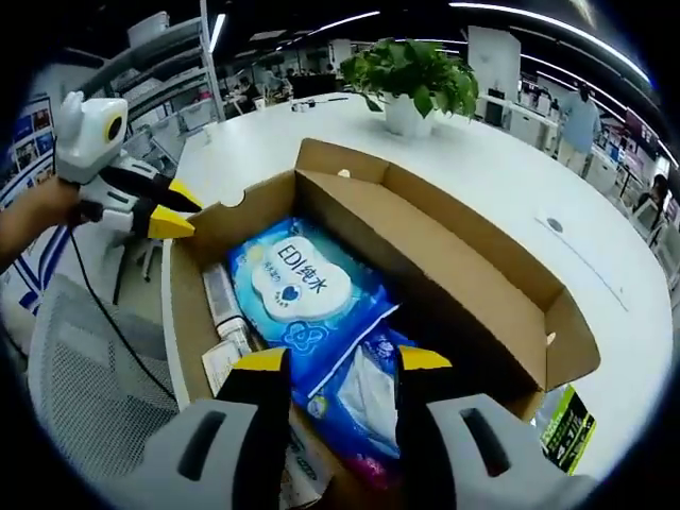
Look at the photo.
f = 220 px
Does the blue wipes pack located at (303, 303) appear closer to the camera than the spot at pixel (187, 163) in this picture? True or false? True.
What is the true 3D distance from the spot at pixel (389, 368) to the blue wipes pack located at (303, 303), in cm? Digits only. 8
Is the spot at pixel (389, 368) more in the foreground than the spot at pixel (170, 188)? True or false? True.
